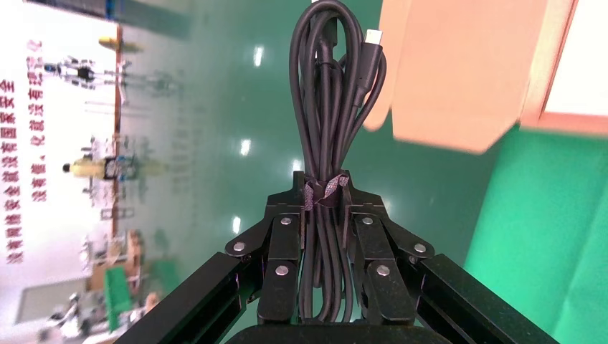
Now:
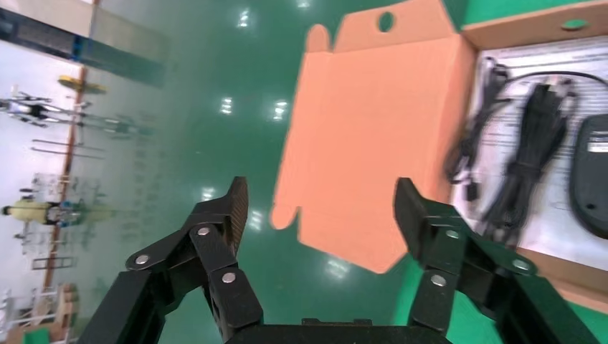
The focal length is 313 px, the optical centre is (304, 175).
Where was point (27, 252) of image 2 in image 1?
[95, 204]
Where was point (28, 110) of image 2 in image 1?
[76, 72]
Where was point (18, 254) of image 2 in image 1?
[88, 207]
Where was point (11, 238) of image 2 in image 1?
[81, 192]
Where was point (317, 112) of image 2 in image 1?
[408, 13]
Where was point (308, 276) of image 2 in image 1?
[398, 172]
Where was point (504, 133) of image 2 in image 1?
out of view
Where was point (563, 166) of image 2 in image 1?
out of view
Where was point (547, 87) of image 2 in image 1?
out of view
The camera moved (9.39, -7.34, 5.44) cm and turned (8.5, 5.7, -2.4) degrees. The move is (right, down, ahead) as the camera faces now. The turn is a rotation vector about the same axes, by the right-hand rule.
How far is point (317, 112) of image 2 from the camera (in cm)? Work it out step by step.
Same point in image 1: (408, 13)
Lens distortion: small
With the camera's turn undone = (408, 13) rotated by (-8.5, -5.7, 2.4) degrees = (374, 75)
Disparity in x = 374 − 317 = 57 px
Pixels from centre = 374 − 304 = 70 px
Depth = (focal length × move right − pixels from centre × move ahead) ÷ disparity = (313 × 9.39 − 70 × 5.44) ÷ 57 = (2939.07 − 380.8) ÷ 57 = 2558.27 ÷ 57 = 44.9 cm
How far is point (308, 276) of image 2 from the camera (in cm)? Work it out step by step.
Same point in image 1: (398, 172)
Lens distortion: small
With the camera's turn undone = (398, 172) rotated by (-8.5, -5.7, 2.4) degrees = (365, 222)
Disparity in x = 365 − 308 = 57 px
Pixels from centre = 365 − 304 = 61 px
Depth = (focal length × move right − pixels from centre × move ahead) ÷ disparity = (313 × 9.39 − 61 × 5.44) ÷ 57 = (2939.07 − 331.84) ÷ 57 = 2607.23 ÷ 57 = 45.7 cm
